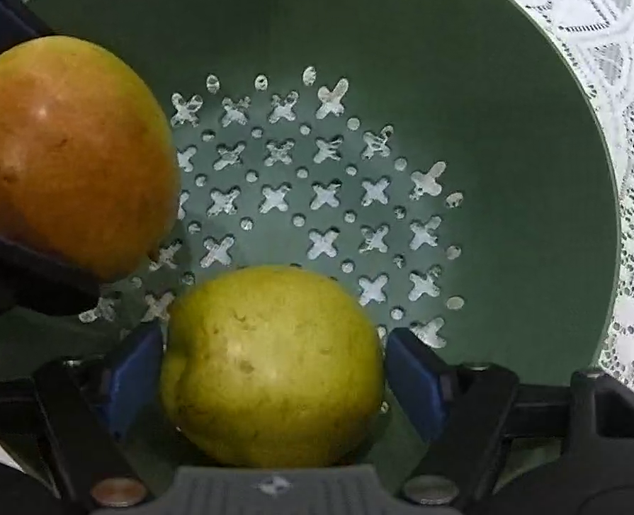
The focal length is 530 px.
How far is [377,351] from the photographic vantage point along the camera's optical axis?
0.136m

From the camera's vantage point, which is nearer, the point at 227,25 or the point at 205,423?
the point at 205,423

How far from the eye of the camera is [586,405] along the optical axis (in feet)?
0.262

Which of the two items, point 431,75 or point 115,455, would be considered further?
point 431,75

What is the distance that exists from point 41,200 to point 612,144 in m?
0.253

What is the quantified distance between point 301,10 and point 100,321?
0.459 ft

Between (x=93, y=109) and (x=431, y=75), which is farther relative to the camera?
(x=431, y=75)

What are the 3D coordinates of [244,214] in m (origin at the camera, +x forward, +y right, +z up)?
(0.207, -0.029, 0.017)

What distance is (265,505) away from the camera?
52 mm

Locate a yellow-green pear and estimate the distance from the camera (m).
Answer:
(273,366), 0.117 m

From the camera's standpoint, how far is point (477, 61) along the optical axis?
16.7 cm

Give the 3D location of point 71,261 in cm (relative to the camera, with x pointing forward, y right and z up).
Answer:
(11.7, -5.8, -0.2)

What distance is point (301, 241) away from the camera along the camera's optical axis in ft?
0.678

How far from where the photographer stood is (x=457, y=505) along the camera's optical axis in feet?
0.186

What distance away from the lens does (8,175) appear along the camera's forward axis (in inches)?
4.00

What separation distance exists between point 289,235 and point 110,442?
14.4 centimetres

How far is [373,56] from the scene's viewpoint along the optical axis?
19.4cm

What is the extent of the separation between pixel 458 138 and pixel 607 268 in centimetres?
8.3
